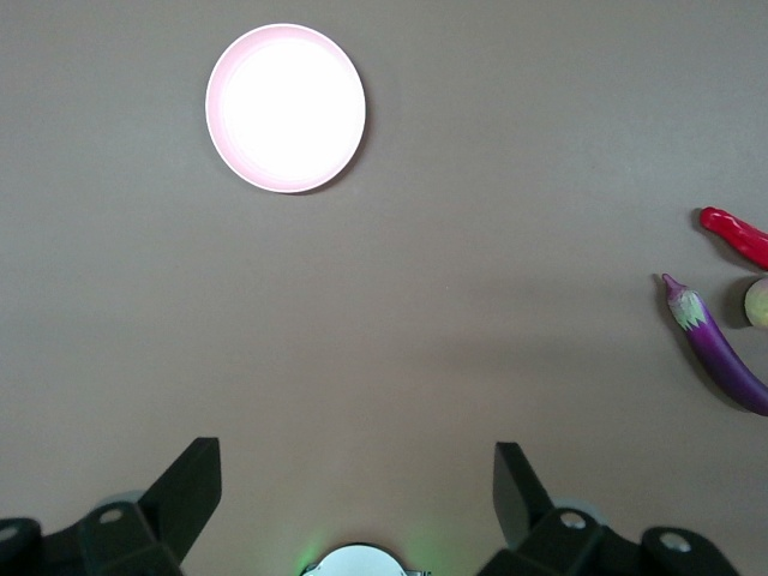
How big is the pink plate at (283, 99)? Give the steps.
Physical size ~ 19.9 cm
Edge pixels: (212, 71), (358, 144)
Size in pixels = sqrt((358 - 212)**2 + (144 - 71)**2) = 163 px
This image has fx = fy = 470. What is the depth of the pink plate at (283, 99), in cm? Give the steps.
Depth = focal length * physical size / size in pixels = 470 * 19.9 / 163 = 57.4 cm
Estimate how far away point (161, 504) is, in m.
0.115
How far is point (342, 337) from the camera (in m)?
0.642
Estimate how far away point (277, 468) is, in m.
0.681
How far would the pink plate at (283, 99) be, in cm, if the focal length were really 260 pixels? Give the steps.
Depth = focal length * physical size / size in pixels = 260 * 19.9 / 163 = 31.7 cm
